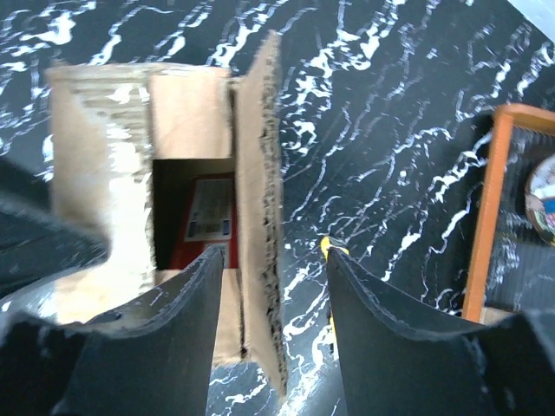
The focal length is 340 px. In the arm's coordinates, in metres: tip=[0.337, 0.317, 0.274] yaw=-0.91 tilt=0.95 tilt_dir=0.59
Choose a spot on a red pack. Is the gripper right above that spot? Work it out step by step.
Red pack: at (201, 229)
Spot straight below the gripper: (257, 245)
Error right in the picture ≈ -0.050 m
Error up in the picture ≈ 0.015 m
Picture right, in the arm's axes = (cos(yaw), sin(yaw)) = (cos(-0.91), sin(-0.91)) = (0.614, -0.790)
Picture up, in the arm's axes = (-sin(yaw), cos(yaw)) = (0.790, 0.614)
Move = error right * picture right + error up * picture up = -0.050 * (0.614, -0.790) + 0.015 * (0.790, 0.614) = (-0.019, 0.049) m
Target = tip + move = (0.337, 0.317) + (-0.019, 0.049) = (0.318, 0.366) m
Length of the move = sqrt((-0.019)^2 + 0.049^2) = 0.053 m
Lined up (within 0.02 m)? 0.053 >= 0.02, so no
